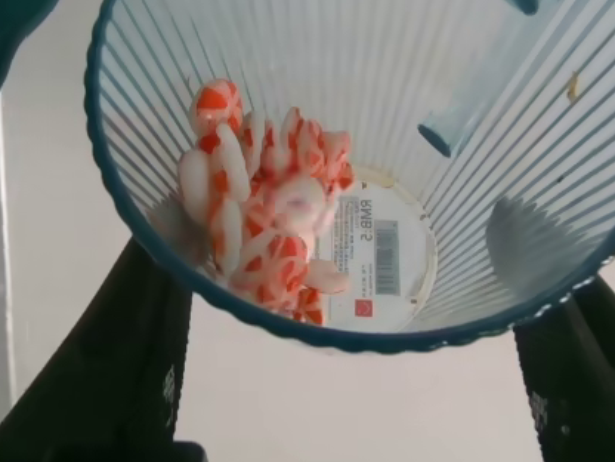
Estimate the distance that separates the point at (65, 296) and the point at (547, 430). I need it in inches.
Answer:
around 19.3 inches
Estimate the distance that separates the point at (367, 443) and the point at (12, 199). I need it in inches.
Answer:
around 16.5 inches
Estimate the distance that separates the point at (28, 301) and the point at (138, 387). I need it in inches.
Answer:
around 19.3 inches
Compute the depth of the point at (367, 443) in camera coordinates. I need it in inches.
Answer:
around 20.1 inches
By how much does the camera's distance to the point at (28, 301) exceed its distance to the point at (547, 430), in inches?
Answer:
around 15.6 inches
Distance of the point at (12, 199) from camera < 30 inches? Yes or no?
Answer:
yes
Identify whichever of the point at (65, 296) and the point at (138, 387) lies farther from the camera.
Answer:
the point at (65, 296)
